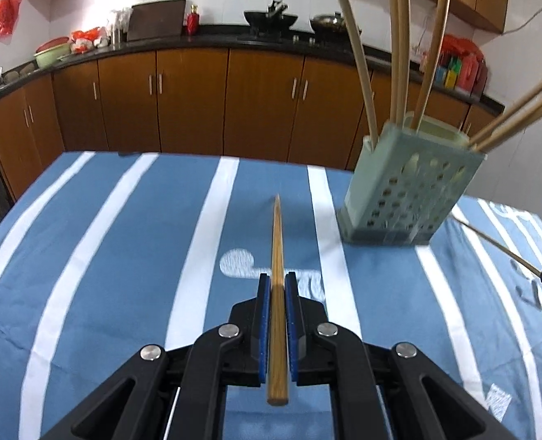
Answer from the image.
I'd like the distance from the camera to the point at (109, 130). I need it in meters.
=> 1.247 m
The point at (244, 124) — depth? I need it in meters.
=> 1.327 m
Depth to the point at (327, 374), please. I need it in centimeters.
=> 6.1 cm
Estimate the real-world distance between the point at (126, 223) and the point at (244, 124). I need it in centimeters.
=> 119.5 cm
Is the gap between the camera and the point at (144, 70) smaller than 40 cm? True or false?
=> false
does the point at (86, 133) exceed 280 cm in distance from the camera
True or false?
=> false
